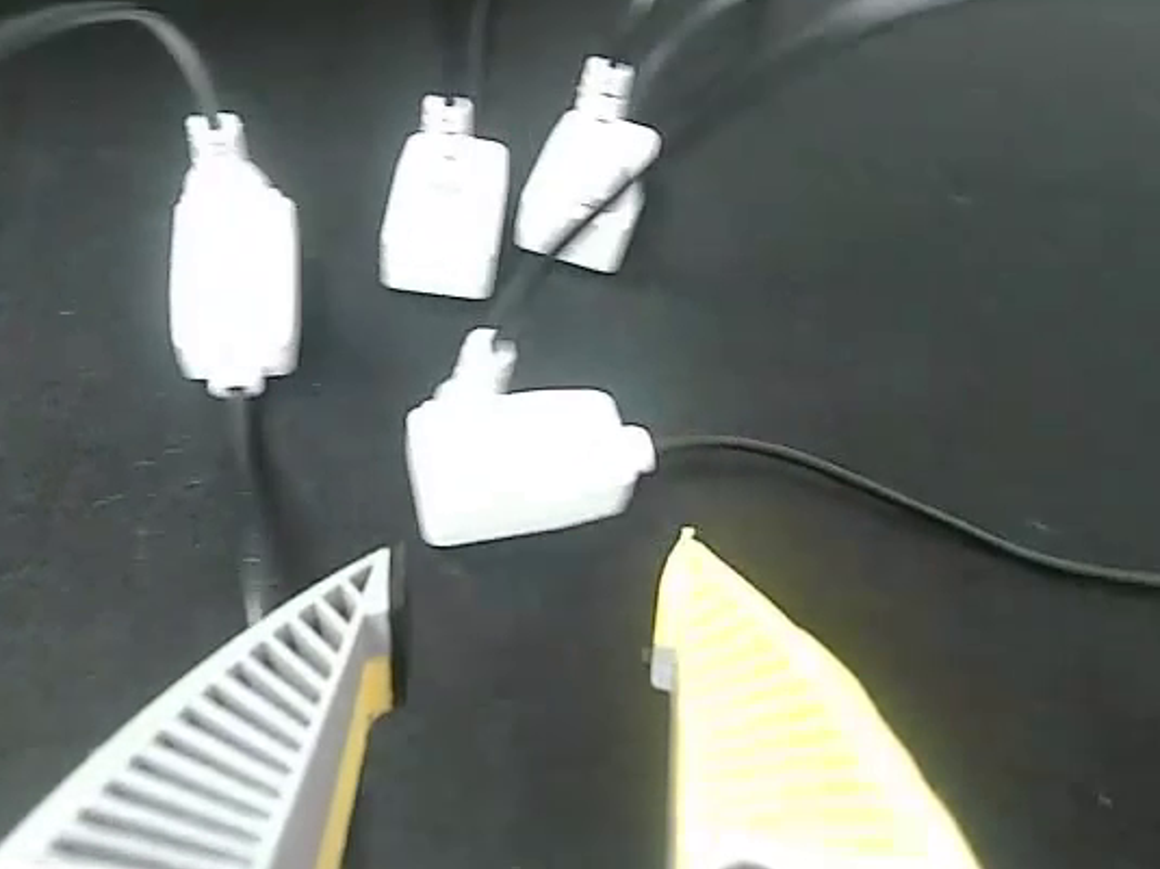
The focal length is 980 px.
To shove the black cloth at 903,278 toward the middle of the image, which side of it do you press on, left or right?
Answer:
Right
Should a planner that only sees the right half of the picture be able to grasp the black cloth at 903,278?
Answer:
Yes
